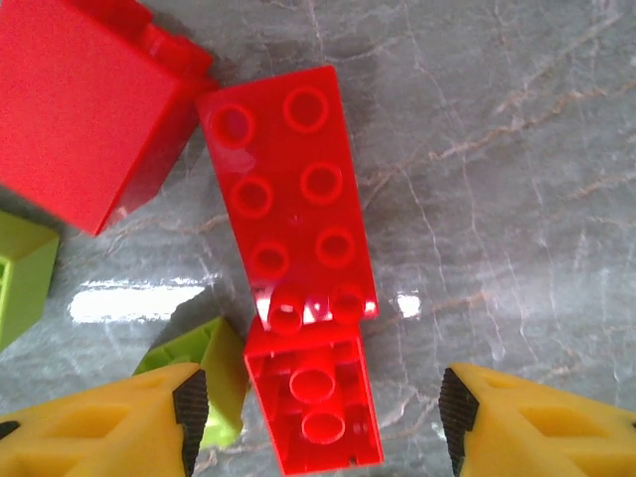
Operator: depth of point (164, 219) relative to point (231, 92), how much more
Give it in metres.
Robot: 0.032 metres
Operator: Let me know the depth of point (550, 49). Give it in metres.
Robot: 0.098 metres
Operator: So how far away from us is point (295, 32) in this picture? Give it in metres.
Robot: 0.096 metres
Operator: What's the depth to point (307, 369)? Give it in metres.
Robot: 0.104 metres
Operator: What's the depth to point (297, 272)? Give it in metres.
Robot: 0.095 metres
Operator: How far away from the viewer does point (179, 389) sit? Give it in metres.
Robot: 0.077 metres
